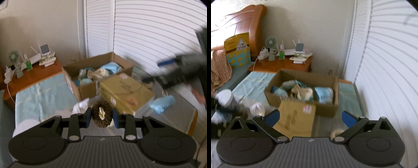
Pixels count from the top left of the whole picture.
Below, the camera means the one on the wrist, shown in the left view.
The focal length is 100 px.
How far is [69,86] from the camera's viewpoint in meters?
0.31

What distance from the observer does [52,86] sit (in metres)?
0.34

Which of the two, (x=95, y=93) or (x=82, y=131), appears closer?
(x=82, y=131)

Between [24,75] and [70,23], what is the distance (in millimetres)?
614

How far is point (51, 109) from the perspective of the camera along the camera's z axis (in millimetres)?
263

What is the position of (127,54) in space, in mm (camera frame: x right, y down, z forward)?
(137, -173, 487)

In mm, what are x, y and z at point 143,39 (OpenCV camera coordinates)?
(186, -212, 367)

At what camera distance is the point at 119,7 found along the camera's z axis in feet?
1.22

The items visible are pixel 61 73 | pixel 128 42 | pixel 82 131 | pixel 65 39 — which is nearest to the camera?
pixel 82 131

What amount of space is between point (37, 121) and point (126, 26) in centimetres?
54.7

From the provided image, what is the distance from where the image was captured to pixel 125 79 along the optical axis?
275mm

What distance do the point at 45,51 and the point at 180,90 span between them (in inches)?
32.18

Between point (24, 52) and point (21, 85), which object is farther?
point (24, 52)

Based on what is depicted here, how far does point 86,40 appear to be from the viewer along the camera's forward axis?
864mm

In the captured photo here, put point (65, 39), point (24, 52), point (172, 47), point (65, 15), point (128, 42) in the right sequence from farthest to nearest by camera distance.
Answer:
point (65, 39) → point (65, 15) → point (24, 52) → point (128, 42) → point (172, 47)

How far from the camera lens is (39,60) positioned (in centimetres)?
64.1

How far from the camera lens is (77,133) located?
0.214 ft

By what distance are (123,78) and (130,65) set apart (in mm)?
98

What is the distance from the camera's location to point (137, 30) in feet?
1.22

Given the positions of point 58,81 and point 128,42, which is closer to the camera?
point 58,81

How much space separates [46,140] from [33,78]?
59.1 cm

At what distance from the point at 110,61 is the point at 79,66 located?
14.6 cm

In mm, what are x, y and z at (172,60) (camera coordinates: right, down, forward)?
(175, -65, 188)
